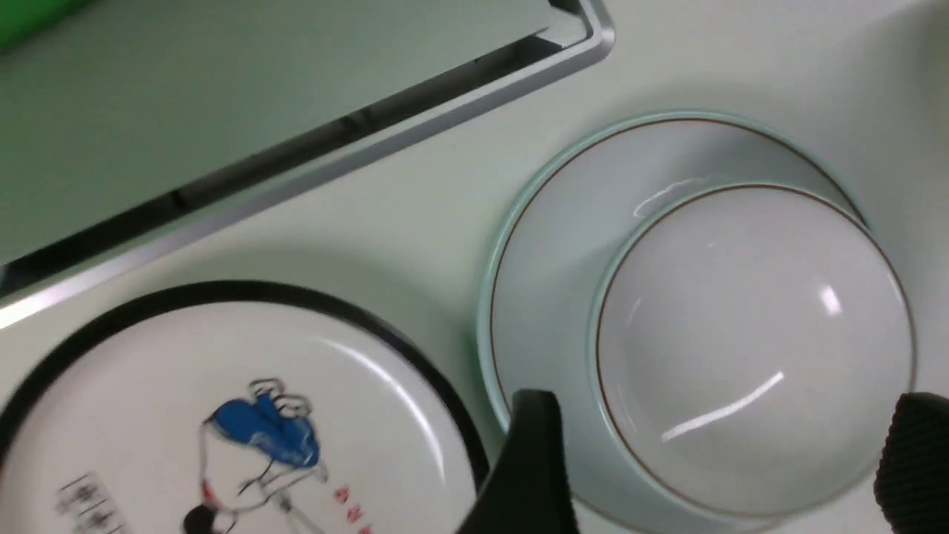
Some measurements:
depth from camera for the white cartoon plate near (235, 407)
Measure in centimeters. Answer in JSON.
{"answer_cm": 25.9}

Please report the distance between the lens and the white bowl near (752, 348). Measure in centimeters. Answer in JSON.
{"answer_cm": 28.5}

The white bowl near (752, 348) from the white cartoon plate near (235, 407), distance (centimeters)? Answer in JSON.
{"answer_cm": 21.2}

